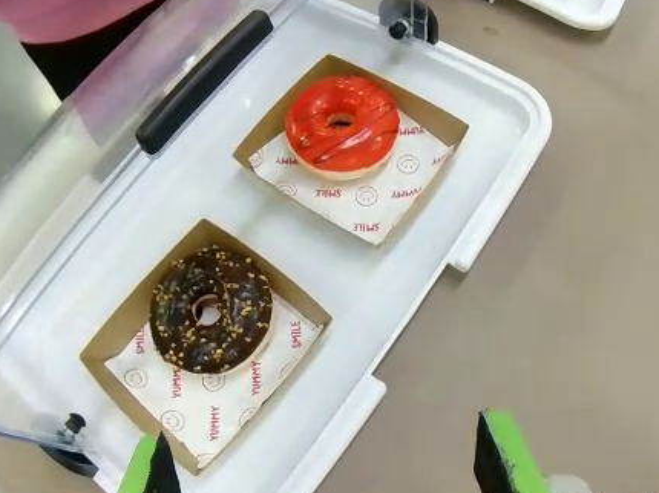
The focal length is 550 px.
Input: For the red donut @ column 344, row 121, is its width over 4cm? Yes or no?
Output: Yes.
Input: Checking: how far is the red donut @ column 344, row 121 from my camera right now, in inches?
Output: 17.2in.
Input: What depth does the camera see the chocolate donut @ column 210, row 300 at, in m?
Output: 0.398m.
